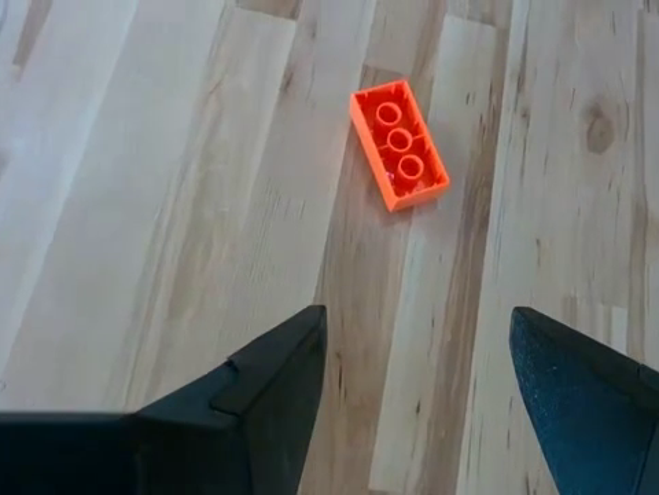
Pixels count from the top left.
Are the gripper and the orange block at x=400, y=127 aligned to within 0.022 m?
no

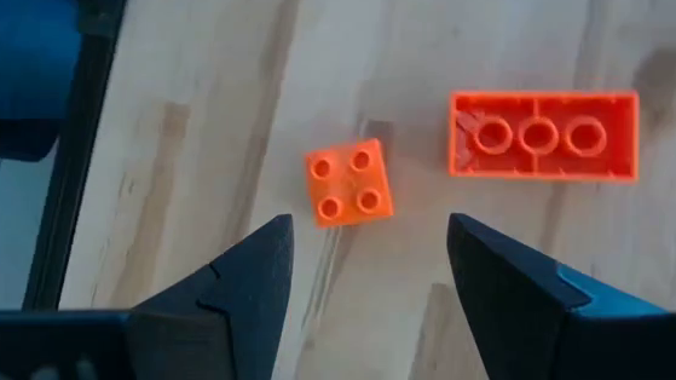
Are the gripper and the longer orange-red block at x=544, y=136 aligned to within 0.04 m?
no

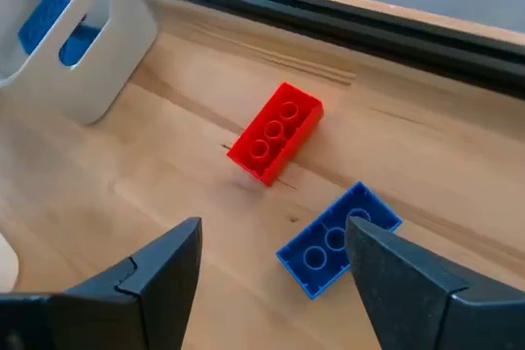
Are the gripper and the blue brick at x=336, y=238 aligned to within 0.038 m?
no

